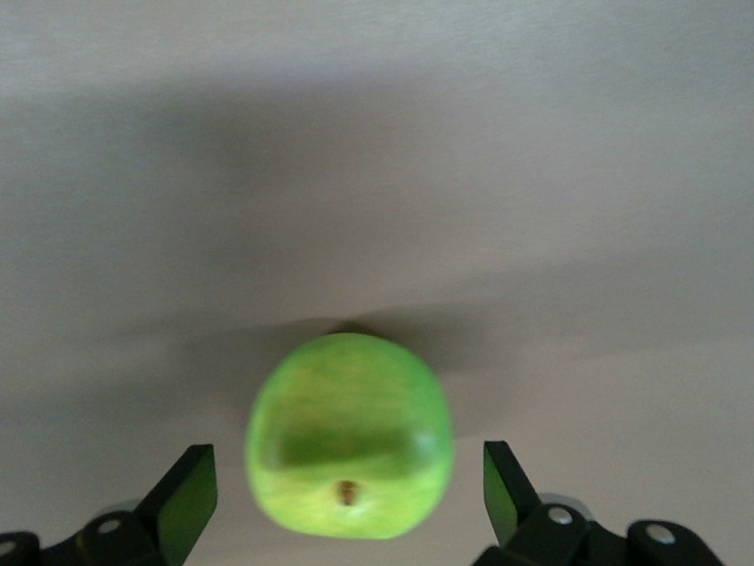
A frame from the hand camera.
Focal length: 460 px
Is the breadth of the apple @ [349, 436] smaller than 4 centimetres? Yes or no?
No

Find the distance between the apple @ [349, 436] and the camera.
15.6 centimetres

